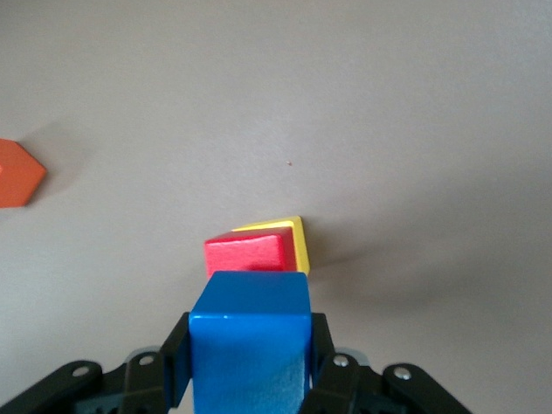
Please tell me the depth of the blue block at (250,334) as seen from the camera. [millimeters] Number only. 141
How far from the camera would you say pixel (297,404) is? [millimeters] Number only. 142
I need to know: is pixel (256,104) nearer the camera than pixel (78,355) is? yes
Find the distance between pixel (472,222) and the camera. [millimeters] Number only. 271
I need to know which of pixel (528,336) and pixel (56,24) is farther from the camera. pixel (56,24)
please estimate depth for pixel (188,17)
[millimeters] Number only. 305
